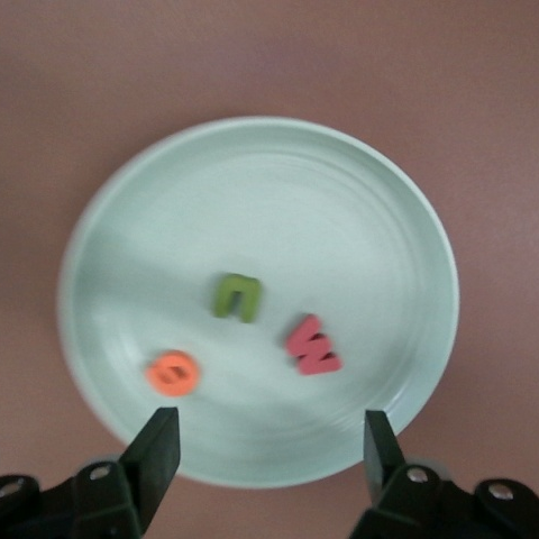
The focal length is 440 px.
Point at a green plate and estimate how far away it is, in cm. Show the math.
Pixel: (283, 202)
Edges: (60, 302), (457, 302)
Span in the image = 457 - 60 = 397 px
Real span: about 19.9 cm
Depth = focal length * real span / span in the image = 440 * 19.9 / 397 = 22.1 cm
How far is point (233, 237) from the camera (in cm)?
22.8
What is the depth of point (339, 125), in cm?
22.4
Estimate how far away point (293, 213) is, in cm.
22.7
